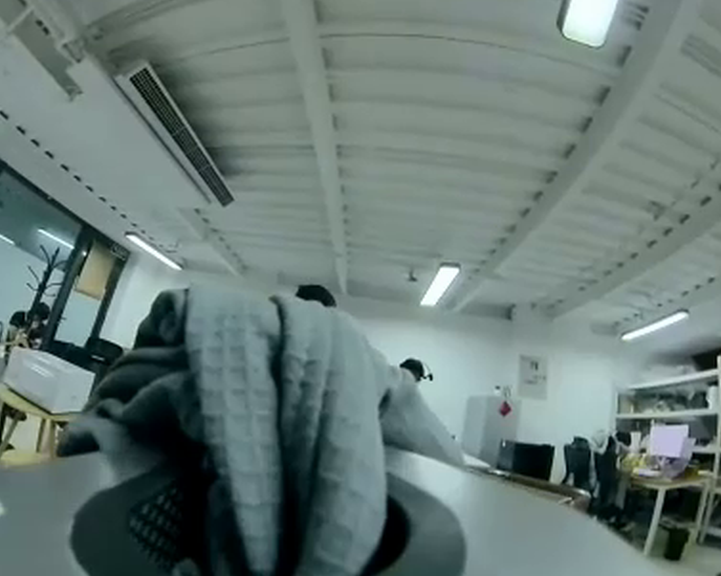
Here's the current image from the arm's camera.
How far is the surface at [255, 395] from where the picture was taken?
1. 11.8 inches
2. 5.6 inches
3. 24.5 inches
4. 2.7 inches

4

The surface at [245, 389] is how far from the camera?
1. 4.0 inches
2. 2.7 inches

2

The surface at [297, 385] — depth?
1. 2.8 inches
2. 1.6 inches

1

